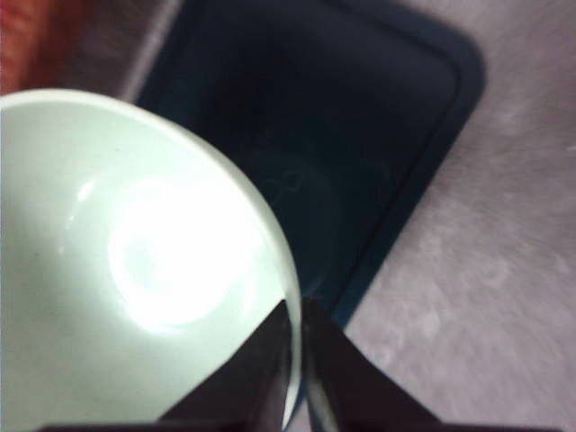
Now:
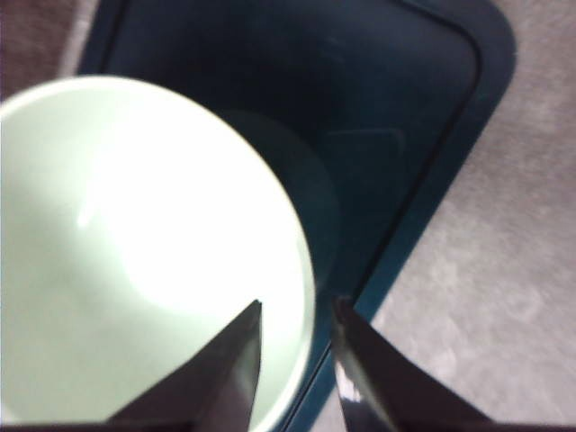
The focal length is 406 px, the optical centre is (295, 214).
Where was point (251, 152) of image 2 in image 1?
moved
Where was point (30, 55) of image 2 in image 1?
[107, 60]
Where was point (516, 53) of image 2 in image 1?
[487, 74]
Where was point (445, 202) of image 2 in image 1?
[432, 187]
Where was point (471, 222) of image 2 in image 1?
[452, 204]
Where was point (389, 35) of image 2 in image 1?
[391, 57]
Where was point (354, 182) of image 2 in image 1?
[360, 168]
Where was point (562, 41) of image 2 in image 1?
[523, 66]
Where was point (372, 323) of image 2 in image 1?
[368, 290]
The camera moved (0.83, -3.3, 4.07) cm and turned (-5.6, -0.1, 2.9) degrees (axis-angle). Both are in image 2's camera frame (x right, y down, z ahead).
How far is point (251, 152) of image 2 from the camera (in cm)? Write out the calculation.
Same point in image 1: it moved, so can't triangulate
Estimated depth ≈ 11.5 cm
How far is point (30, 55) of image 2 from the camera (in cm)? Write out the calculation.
Same point in image 1: (107, 60)
Lens distortion: small
Corrected for the turn = (107, 60) rotated by (5.6, 0.1, -2.9) degrees = (91, 23)
Disparity in x = 91 − 30 = 61 px
Pixels from centre = 91 − 295 = -204 px
Depth = (focal length × move right − pixels from centre × move ahead) / disparity = (406 × 0.83 − (-204) × 4.07) / 61 = (336.98 − (-830.28)) / 61 = 1167.26 / 61 = 19.1 cm
